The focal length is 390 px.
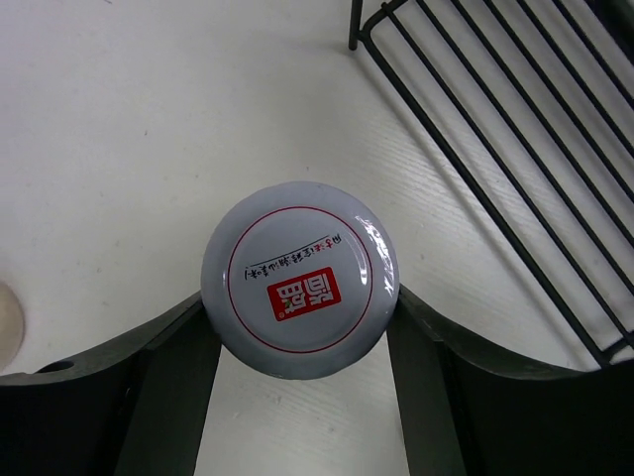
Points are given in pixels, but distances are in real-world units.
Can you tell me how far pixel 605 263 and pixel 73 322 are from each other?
11.70 inches

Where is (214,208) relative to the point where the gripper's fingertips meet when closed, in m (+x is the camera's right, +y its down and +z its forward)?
(-0.053, -0.037, 0.068)

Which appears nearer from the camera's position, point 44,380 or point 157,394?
point 44,380

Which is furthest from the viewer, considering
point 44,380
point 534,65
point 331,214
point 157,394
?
point 534,65

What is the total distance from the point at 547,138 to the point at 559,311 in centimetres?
9.4

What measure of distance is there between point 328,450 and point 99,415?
18.2 cm

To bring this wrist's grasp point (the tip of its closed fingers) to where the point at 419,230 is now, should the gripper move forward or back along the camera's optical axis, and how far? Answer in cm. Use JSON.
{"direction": "forward", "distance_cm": 6.4}

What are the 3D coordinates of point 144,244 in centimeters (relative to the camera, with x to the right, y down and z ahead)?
(-9.8, 0.2, 21.9)

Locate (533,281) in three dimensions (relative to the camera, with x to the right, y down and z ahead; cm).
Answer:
(11.6, 2.2, 21.1)

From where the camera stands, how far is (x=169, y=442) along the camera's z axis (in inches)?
3.67

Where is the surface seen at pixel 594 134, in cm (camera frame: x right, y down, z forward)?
(14.8, -5.7, 20.7)

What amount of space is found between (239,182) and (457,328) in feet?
0.50

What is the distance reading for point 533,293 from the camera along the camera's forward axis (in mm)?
211

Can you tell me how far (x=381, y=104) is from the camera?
212 mm

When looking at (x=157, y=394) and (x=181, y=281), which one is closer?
(x=157, y=394)

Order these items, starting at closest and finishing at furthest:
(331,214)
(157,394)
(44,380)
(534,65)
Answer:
(44,380) → (157,394) → (331,214) → (534,65)

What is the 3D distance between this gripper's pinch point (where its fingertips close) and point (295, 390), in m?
0.10

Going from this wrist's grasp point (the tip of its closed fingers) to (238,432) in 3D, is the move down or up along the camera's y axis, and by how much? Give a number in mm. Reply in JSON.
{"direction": "down", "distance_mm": 89}

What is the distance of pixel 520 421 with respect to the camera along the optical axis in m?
0.05

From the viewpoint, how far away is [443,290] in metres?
0.21

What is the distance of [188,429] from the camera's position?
0.346 ft

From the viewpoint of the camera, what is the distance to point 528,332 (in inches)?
8.33

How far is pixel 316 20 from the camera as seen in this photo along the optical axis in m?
0.21

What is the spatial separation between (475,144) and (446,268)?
69 mm

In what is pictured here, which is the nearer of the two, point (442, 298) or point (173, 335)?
point (173, 335)

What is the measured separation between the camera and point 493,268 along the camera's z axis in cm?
21.1

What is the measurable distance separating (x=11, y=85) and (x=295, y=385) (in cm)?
23.3
